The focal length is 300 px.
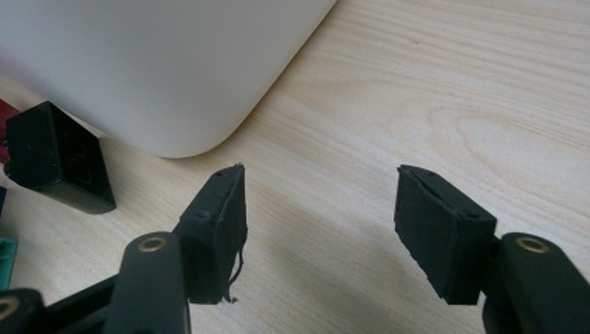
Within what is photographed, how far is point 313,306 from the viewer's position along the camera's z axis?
110 mm

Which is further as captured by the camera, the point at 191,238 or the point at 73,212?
the point at 73,212

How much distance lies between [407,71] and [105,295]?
0.502 ft

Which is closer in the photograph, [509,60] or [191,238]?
[191,238]

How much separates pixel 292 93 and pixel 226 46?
0.05 meters

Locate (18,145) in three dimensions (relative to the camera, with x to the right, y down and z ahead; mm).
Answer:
(-113, -9, 123)

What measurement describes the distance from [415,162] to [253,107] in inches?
3.07

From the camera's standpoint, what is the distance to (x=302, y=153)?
0.461 feet

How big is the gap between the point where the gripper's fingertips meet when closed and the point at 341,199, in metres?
0.02

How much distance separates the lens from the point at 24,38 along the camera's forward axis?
8.0 cm

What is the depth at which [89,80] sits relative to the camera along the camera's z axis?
94 millimetres

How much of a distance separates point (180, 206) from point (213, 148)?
32 millimetres

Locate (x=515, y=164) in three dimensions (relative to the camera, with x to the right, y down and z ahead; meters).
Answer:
(0.091, -0.001, 0.124)

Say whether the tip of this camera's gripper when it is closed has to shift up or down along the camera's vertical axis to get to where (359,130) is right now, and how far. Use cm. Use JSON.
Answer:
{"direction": "up", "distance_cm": 2.4}

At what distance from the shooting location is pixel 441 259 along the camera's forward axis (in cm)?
7.3

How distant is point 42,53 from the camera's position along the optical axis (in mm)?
85

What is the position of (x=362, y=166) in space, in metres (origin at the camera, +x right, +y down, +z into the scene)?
(0.030, 0.000, 0.133)

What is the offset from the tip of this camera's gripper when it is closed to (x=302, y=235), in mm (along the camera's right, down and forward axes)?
(-6, 22, 11)

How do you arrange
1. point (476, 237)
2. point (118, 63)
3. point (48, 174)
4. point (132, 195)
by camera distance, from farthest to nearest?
point (132, 195) → point (48, 174) → point (118, 63) → point (476, 237)

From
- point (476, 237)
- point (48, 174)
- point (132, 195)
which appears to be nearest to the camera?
point (476, 237)

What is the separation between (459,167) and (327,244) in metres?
0.07

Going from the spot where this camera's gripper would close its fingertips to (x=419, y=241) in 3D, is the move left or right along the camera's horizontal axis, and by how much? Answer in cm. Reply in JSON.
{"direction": "right", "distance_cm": 2.5}

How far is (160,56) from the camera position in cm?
9.5

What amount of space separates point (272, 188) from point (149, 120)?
56 mm

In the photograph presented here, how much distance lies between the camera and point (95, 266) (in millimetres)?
128

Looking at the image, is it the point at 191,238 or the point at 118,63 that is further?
the point at 118,63

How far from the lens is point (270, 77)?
0.14 m
